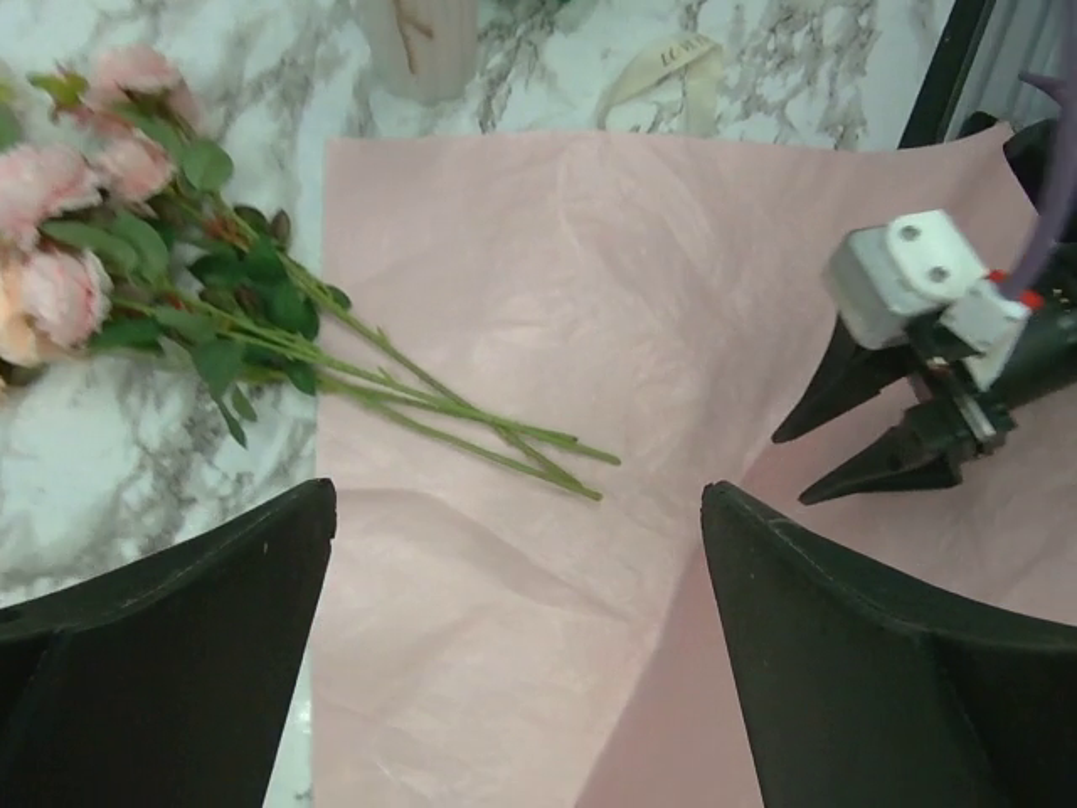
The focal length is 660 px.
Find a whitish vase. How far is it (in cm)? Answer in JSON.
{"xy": [424, 41], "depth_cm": 44.4}
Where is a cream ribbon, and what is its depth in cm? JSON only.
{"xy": [694, 54], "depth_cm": 53.9}
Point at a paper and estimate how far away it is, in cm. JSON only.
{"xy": [615, 290], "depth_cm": 51.4}
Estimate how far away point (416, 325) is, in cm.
49.5
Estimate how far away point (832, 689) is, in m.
0.084
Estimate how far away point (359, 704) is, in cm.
45.6
